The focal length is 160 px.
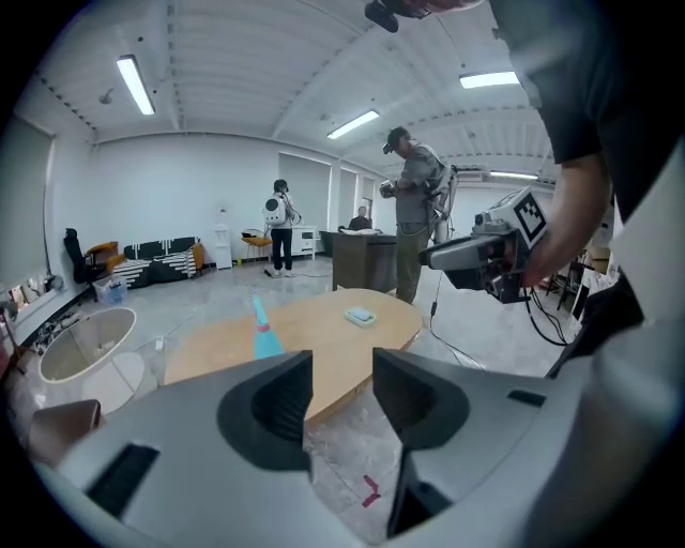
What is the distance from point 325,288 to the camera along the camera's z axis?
210.6 cm

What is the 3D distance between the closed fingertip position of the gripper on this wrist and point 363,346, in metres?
0.421

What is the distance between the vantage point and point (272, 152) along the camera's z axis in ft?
9.381

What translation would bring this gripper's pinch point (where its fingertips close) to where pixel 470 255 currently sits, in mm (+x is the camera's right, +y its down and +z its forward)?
(143, -76, 56)

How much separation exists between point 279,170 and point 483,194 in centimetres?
570.4

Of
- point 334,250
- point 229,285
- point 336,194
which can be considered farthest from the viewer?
point 336,194

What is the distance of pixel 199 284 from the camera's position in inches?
74.75

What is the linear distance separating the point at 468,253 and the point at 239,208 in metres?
3.683

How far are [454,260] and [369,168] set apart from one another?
5402mm

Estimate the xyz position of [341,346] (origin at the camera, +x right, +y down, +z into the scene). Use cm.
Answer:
(-0.8, 22.9, 48.6)

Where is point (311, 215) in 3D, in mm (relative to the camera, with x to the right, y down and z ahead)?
(-844, -1509, 4015)

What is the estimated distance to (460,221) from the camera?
450.2 centimetres

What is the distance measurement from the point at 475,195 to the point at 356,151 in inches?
151.77

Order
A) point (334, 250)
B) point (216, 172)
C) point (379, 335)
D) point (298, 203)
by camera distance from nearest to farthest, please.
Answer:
point (379, 335) → point (334, 250) → point (216, 172) → point (298, 203)

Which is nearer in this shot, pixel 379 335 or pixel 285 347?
pixel 285 347

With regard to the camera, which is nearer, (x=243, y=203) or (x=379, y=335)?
(x=379, y=335)

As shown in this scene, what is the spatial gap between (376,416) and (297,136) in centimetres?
453.7

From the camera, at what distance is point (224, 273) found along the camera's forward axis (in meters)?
2.411

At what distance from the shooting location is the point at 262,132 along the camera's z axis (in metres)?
2.423

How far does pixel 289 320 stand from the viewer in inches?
23.66

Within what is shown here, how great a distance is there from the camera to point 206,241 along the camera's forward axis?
251.8cm

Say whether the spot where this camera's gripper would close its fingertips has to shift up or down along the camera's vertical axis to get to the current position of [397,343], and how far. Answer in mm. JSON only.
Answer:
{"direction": "down", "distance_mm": 179}

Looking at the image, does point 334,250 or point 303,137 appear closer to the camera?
point 334,250

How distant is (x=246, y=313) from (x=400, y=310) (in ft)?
4.525

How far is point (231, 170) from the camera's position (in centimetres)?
246.5

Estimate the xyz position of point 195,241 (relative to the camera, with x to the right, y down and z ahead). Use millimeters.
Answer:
(-2769, -604, 2348)

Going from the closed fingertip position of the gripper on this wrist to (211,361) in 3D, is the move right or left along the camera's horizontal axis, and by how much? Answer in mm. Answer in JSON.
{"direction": "left", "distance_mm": 390}
